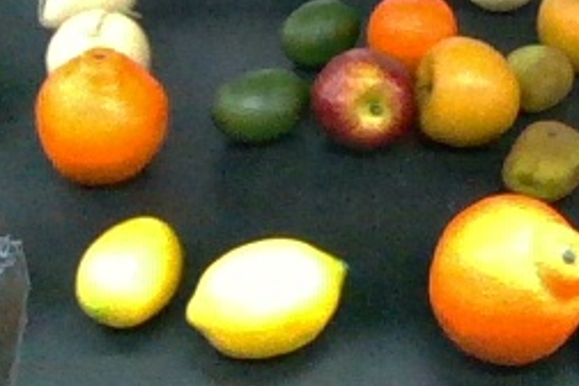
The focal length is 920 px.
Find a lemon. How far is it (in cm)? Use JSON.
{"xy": [267, 295], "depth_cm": 52.5}
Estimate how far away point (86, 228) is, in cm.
65.1
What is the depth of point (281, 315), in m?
0.524
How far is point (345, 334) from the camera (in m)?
0.566
